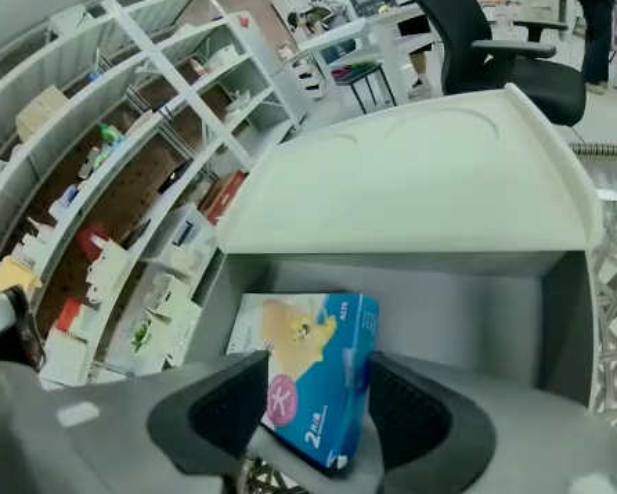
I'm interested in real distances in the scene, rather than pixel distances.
Query: Straight-line distance, the spot at pixel x=363, y=101 to the spot at pixel x=419, y=100?
Result: Roughly 687 millimetres in a straight line.
Query: I'd like to know which is nearer the camera: the spot at pixel x=363, y=101 or the spot at pixel x=173, y=110.
Result: Looks like the spot at pixel x=173, y=110.
Query: From the camera, how far is the spot at pixel x=444, y=114?
Result: I'd say 118 millimetres.
Query: Checking: how far is the spot at pixel x=419, y=100 from my camera right now?
Result: 1424 millimetres from the camera.
Query: what depth is the spot at pixel x=258, y=194 at
Result: Roughly 190 millimetres.
Query: The spot at pixel x=169, y=262 is less than 2000 millimetres from camera, true?
Result: yes
Query: The spot at pixel x=159, y=317 is how far from the camera?
Result: It's about 1138 millimetres away.
